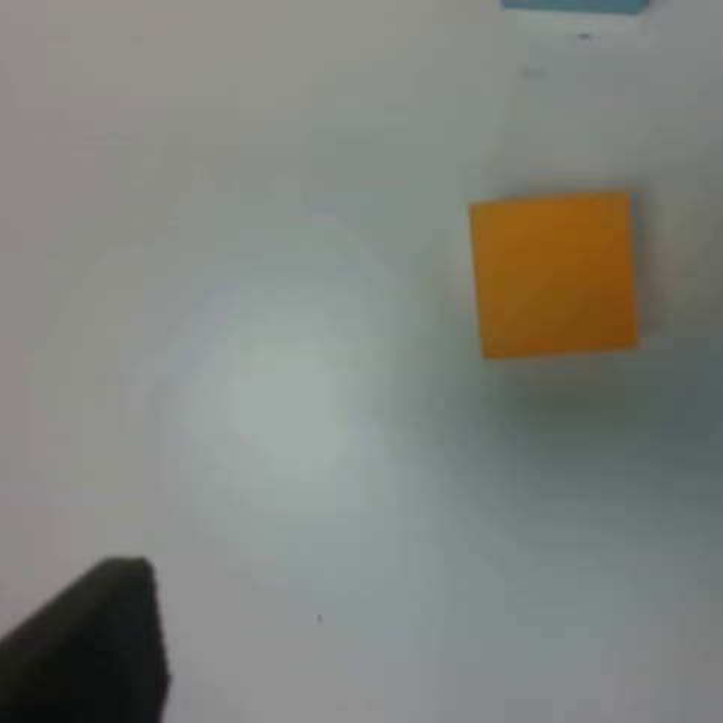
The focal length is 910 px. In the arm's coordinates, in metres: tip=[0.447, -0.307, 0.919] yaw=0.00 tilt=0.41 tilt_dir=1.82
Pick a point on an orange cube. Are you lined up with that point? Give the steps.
Orange cube: at (556, 274)
Going straight down, the gripper lands at: (481, 462)
Error right in the picture ≈ 0.020 m
Error up in the picture ≈ 0.053 m
Picture right, in the arm's axes = (cos(yaw), sin(yaw)) = (cos(0.00), sin(0.00)) = (1.000, 0.000)
Picture up, in the arm's axes = (-sin(yaw), cos(yaw)) = (0.000, 1.000)
Move = error right * picture right + error up * picture up = 0.020 * (1.000, 0.000) + 0.053 * (0.000, 1.000) = (0.020, 0.053) m
Goal = tip + move = (0.447, -0.307) + (0.020, 0.053) = (0.467, -0.254) m
Distance to move = sqrt(0.020^2 + 0.053^2) = 0.057 m
Lined up (within 0.02 m)? 0.057 >= 0.02, so no
